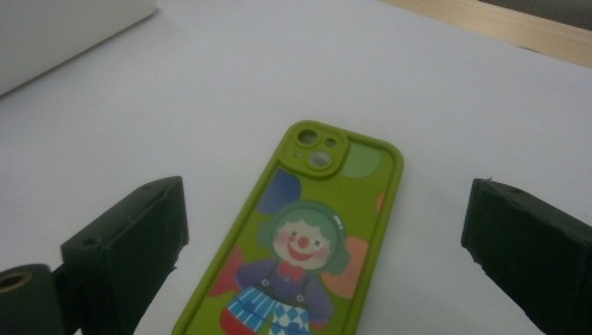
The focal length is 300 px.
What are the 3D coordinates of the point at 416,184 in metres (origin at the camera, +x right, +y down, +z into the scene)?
(0.074, 0.010, 0.185)

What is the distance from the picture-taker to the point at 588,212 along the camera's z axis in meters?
0.169

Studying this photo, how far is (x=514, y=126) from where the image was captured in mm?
206

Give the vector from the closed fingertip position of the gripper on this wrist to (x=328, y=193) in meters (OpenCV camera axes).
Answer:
(0.010, 0.006, 0.060)

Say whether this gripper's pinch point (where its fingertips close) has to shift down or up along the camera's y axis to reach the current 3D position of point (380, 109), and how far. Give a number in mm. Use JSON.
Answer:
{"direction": "up", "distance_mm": 51}

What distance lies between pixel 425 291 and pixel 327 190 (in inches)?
2.81

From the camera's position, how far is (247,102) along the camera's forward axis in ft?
0.754

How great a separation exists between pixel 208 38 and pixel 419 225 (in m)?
0.239

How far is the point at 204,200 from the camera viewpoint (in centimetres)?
18.5

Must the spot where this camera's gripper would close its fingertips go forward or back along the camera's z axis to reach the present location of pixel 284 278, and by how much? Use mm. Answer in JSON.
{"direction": "forward", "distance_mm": 35}

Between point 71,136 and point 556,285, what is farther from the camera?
point 71,136

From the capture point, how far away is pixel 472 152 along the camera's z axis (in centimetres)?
19.5

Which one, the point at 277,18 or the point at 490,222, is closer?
the point at 490,222

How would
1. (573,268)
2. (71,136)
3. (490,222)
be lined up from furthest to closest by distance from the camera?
(71,136) → (490,222) → (573,268)

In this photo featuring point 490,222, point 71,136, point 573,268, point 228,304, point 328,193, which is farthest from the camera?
point 71,136

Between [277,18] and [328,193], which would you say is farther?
[277,18]

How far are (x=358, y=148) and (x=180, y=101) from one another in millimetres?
141

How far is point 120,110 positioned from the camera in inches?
9.09

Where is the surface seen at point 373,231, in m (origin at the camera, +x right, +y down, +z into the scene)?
(0.041, 0.033, 0.159)

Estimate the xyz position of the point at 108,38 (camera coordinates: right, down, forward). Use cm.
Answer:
(-17.6, -12.3, 28.3)

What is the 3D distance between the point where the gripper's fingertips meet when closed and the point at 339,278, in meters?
0.058

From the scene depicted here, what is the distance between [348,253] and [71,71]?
10.79 inches

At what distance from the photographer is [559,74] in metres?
0.230

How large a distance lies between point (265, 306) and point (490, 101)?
20.9 centimetres

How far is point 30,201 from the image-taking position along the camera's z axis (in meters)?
0.190

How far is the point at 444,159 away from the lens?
194 millimetres

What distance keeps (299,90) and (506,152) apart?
148 mm
